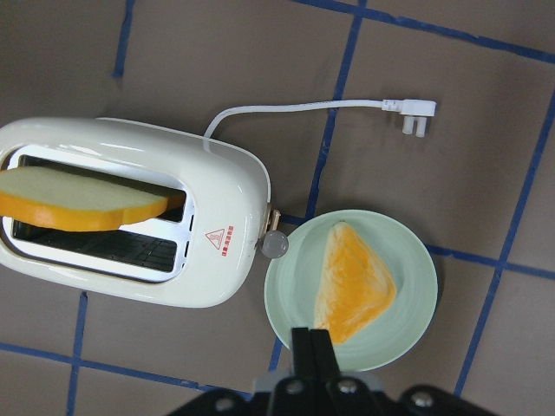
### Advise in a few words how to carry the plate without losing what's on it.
Keep it level and move slowly.

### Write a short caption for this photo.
Toaster and plate on a tiled surface

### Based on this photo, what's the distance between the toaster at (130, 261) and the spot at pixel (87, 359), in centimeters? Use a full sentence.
The estimated distance from the spot at pixel (87, 359) to the toaster at (130, 261) is 26.1 cm.

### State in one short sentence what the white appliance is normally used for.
It is used to toast slices of bread.

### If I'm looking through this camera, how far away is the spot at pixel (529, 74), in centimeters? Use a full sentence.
The camera's distance to the spot at pixel (529, 74) comes out to 44.1 cm.

